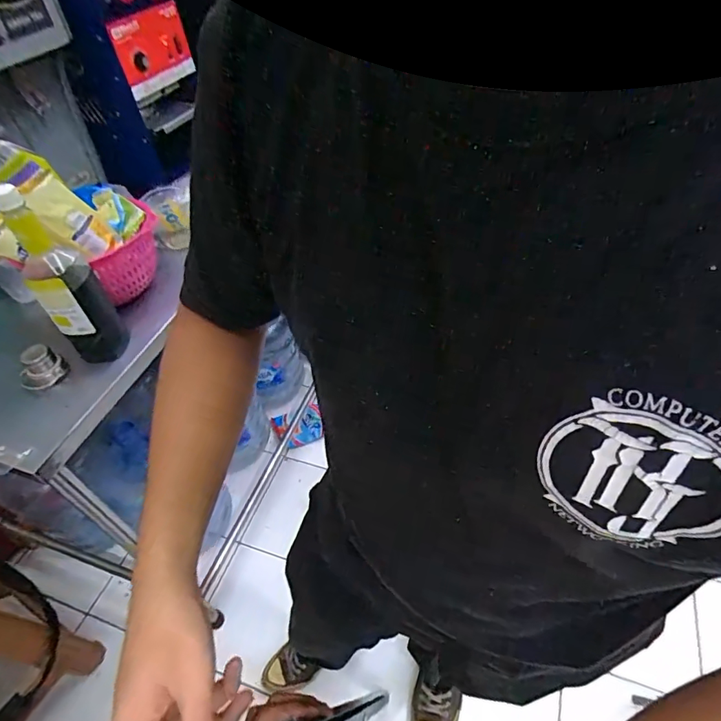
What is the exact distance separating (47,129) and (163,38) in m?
0.277

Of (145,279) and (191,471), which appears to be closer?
(191,471)

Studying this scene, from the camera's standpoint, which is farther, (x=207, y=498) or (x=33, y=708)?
(x=33, y=708)

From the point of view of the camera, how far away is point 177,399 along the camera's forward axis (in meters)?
0.401

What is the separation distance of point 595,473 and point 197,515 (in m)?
0.313

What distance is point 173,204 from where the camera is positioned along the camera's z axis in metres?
0.906

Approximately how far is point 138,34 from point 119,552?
121.8 centimetres

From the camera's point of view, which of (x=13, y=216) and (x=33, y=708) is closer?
(x=13, y=216)

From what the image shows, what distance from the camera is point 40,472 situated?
612 mm

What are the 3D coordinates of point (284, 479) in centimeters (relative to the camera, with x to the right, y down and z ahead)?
(-22.3, 35.4, 140.2)

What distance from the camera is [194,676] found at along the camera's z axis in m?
0.322

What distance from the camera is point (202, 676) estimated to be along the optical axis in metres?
0.325

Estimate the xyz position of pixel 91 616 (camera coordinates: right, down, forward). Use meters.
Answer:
(-0.660, 0.629, 1.168)

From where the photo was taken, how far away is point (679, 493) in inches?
6.65

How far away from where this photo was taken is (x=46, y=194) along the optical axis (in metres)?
0.674

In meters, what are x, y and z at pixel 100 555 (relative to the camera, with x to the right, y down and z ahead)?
(-0.686, 0.516, 1.256)

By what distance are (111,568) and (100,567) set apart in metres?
0.032

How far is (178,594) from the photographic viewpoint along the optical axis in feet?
1.140

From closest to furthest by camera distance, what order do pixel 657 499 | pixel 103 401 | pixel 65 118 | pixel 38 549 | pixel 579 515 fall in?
pixel 657 499, pixel 579 515, pixel 103 401, pixel 65 118, pixel 38 549

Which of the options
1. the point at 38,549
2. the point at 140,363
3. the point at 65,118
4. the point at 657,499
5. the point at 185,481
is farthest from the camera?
the point at 38,549

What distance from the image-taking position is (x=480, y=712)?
99.8 centimetres

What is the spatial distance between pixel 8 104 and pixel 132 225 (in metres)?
0.277

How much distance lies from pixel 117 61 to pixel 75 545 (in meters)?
1.115
